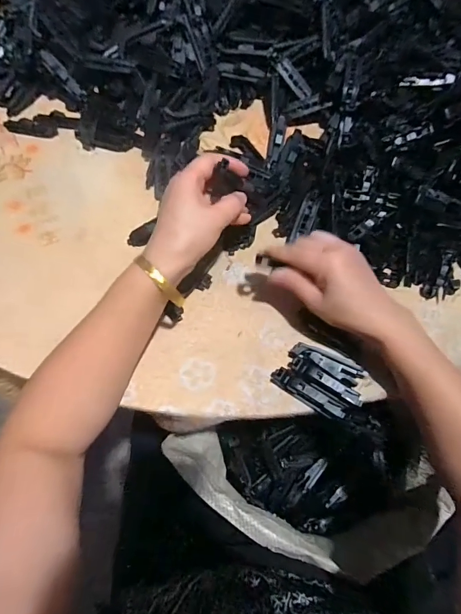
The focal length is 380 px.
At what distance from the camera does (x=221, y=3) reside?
0.493 meters

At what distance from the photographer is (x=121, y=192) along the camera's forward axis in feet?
1.566

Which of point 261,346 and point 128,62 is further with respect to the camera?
point 128,62

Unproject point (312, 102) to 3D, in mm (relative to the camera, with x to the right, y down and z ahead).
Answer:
(104, -256, 495)

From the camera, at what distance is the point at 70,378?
0.325 meters

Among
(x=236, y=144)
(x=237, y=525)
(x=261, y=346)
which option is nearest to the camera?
(x=261, y=346)

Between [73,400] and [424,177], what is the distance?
1.356 feet

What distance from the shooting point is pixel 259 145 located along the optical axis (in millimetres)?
505

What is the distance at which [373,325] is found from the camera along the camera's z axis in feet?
1.066

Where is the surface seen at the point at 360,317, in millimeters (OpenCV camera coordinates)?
(112, 10, 325)

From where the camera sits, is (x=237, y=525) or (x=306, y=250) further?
(x=237, y=525)

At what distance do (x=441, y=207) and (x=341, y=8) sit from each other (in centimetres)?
28.6

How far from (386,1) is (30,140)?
0.468 metres

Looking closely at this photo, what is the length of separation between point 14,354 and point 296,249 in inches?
11.89

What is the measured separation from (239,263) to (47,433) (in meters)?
0.252

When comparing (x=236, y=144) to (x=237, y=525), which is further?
(x=236, y=144)

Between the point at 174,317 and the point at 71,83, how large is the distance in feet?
1.125

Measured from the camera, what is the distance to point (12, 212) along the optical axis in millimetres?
469

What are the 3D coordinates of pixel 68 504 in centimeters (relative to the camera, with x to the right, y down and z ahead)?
(-13.1, 16.2, 30.4)

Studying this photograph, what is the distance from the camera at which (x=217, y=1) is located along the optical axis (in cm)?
49.3

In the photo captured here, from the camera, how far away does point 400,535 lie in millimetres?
489

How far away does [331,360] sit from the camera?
369 mm

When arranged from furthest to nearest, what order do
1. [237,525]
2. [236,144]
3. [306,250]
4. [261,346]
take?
[236,144] → [237,525] → [261,346] → [306,250]
